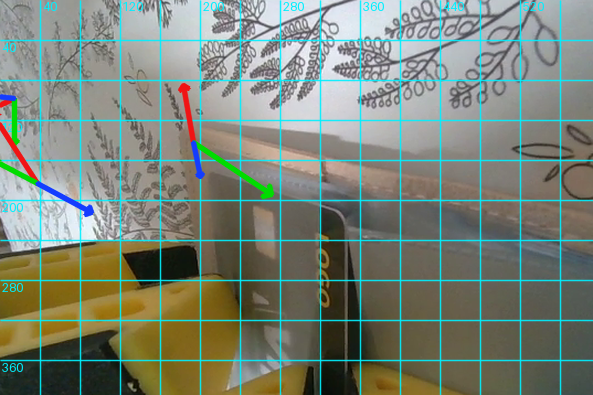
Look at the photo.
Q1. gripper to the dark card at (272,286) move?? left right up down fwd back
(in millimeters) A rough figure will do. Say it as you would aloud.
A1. Left: fourteen millimetres / up: twelve millimetres / forward: twenty millimetres.

